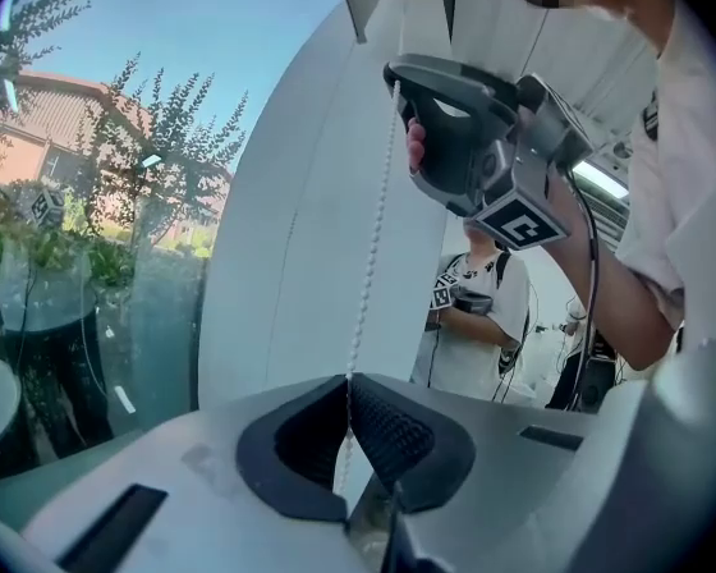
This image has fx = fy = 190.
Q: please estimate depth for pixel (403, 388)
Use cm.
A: Approximately 8.3 centimetres.
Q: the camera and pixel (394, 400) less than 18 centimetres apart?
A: Yes.
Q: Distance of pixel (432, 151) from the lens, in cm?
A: Its depth is about 13.7 centimetres.
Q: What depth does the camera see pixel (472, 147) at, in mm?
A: About 125 millimetres.
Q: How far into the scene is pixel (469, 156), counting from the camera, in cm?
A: Maybe 12.8 centimetres.
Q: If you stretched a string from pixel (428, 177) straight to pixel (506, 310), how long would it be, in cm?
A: roughly 56.5 centimetres
